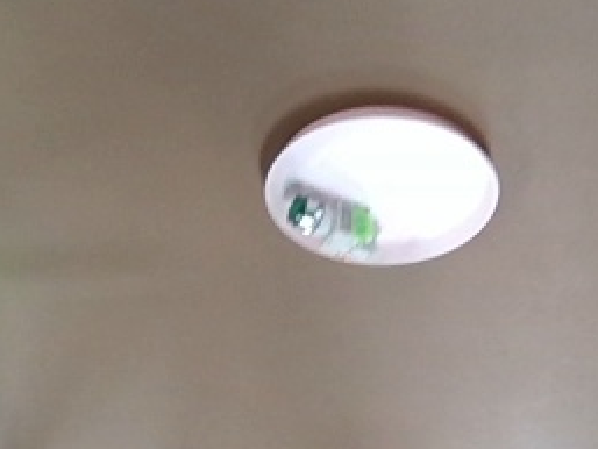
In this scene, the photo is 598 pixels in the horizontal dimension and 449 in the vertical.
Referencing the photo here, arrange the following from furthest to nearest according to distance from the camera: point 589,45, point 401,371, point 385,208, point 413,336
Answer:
1. point 401,371
2. point 413,336
3. point 385,208
4. point 589,45

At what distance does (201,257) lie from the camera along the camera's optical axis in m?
0.827

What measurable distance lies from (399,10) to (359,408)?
1.961 ft

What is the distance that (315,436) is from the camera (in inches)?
44.93

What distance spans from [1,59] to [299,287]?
336 millimetres

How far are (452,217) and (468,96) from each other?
0.389 feet

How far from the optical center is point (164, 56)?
0.638 m

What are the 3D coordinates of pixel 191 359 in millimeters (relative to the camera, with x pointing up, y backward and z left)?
(-148, -989, 115)

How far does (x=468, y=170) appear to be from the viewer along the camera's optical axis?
26.88 inches

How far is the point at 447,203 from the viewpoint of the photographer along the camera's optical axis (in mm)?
718

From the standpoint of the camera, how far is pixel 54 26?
0.623 metres

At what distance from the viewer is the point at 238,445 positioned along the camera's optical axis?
1.180m

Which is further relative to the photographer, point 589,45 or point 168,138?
point 168,138

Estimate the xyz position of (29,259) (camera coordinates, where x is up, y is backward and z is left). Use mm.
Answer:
(-34, -847, 242)

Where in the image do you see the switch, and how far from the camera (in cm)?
(359, 215), 73.9 cm

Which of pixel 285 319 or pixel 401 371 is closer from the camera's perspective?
pixel 285 319

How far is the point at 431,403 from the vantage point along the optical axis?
1049 mm

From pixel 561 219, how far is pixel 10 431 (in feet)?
2.540
